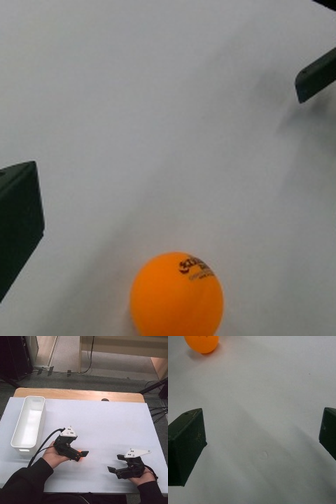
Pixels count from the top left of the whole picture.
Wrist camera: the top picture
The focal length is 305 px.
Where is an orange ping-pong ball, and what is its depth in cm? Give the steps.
Location: (177, 294)
Opposite edges: (131, 294), (223, 294)
Span in the image = 223 − 131 = 92 px
Actual span ≈ 3.8 cm
Depth = focal length × actual span / span in the image = 305 × 3.8 / 92 = 12.6 cm
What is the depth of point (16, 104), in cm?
19.8
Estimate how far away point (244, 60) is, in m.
0.277
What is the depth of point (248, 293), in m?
0.160
